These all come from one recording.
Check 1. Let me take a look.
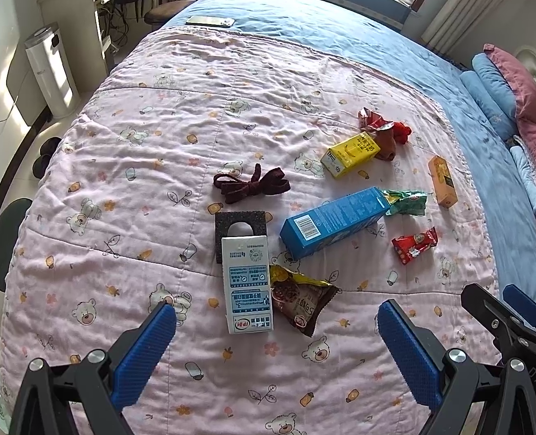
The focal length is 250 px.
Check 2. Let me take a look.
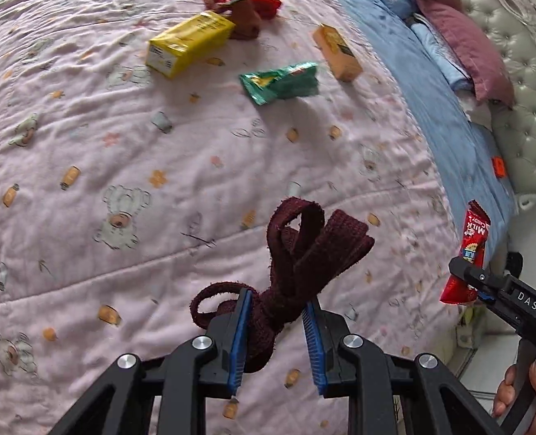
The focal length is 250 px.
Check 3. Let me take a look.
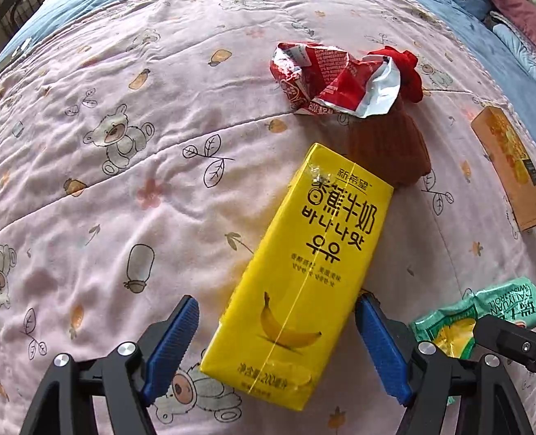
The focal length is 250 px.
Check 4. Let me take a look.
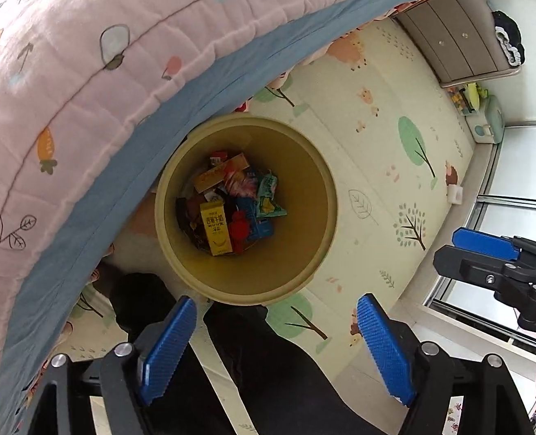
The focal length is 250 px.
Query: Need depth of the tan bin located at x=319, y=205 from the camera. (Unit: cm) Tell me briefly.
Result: 43.5 cm from the camera.
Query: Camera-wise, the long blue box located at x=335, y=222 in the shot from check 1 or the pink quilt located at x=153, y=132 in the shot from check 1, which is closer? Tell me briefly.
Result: The long blue box, it seems.
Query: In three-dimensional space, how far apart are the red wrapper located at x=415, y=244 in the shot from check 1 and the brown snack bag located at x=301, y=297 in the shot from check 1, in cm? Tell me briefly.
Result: Approximately 23.9 cm.
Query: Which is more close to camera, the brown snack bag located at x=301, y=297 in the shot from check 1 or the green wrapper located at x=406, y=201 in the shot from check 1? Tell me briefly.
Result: Going with the brown snack bag.
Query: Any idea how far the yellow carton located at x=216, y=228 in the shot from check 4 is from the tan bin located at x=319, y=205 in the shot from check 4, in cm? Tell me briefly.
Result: About 22.7 cm apart.
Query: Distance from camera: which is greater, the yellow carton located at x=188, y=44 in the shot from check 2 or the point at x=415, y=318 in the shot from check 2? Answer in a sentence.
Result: The point at x=415, y=318 in the shot from check 2 sits farther back.
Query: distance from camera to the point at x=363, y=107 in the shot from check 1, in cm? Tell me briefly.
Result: Looks like 55.8 cm.
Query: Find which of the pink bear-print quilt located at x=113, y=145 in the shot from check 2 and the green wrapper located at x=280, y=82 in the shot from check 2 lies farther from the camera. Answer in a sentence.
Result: The green wrapper is farther.
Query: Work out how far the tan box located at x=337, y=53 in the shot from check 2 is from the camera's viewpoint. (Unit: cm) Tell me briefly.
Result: About 33.8 cm from the camera.
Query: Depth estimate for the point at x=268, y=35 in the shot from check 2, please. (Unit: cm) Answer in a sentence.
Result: The depth is 33.2 cm.
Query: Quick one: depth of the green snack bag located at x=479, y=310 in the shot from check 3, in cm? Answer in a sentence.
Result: It's about 11.2 cm away.
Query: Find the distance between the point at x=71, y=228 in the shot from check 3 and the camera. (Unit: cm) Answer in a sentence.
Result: It's about 13.1 cm away.
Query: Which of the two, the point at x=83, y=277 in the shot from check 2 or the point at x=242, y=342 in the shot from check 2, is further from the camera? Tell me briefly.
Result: the point at x=83, y=277 in the shot from check 2
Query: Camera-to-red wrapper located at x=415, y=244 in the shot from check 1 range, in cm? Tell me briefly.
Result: 38.6 cm or so.
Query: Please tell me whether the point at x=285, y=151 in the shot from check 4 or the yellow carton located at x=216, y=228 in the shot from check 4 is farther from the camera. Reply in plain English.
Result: The yellow carton located at x=216, y=228 in the shot from check 4, I'd say.
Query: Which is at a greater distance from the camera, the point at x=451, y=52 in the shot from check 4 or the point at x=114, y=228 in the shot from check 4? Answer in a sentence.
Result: The point at x=451, y=52 in the shot from check 4 is farther.
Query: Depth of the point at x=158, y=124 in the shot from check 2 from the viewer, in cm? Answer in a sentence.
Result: The depth is 22.6 cm.
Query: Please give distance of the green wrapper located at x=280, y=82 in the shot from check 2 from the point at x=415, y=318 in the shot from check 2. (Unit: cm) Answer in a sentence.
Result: It's about 38.3 cm.
